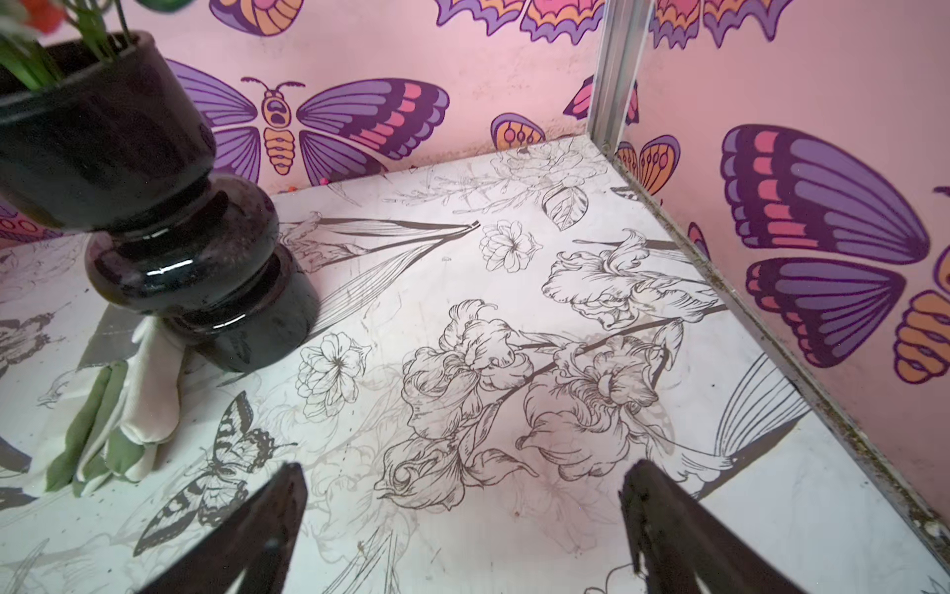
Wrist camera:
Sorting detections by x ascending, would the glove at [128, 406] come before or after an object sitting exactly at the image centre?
Before

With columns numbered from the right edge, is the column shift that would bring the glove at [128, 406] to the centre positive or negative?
Negative

